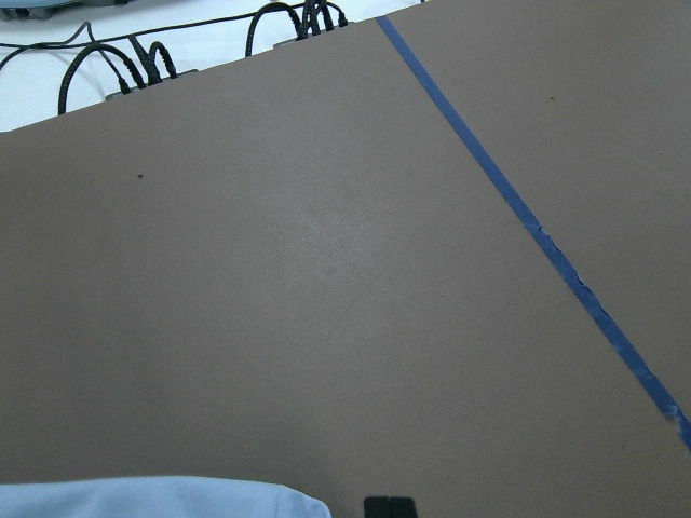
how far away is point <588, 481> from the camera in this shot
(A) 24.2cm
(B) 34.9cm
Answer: (A) 24.2cm
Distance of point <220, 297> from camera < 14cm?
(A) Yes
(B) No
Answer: (B) No
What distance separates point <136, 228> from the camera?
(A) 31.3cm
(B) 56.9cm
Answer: (A) 31.3cm
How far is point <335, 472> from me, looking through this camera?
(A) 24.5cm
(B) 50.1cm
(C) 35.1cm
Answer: (A) 24.5cm
